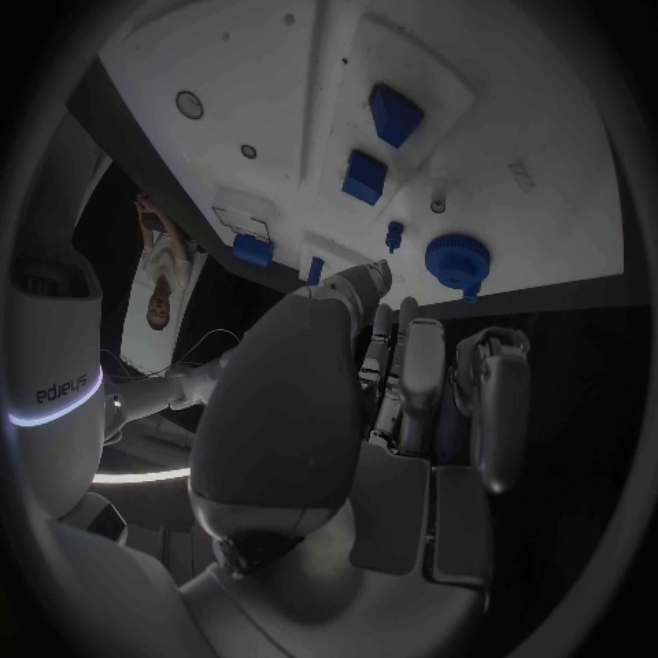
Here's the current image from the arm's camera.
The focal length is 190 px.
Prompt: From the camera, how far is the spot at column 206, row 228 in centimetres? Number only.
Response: 28.7

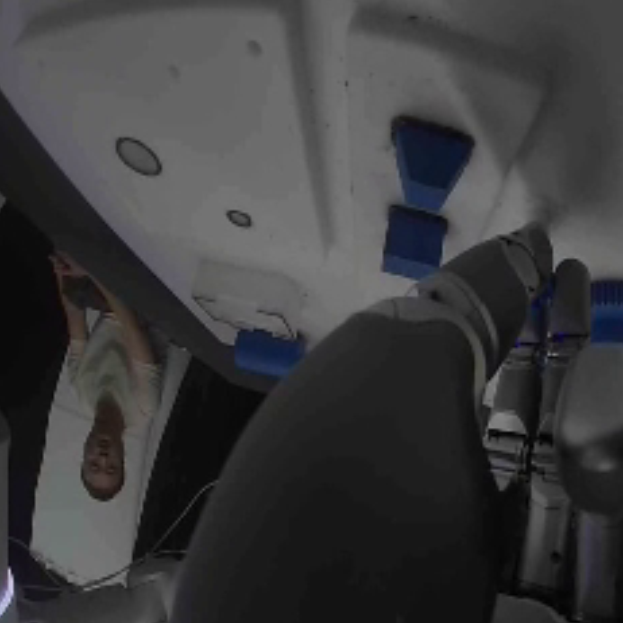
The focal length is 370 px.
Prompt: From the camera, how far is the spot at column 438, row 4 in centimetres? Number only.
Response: 7.9

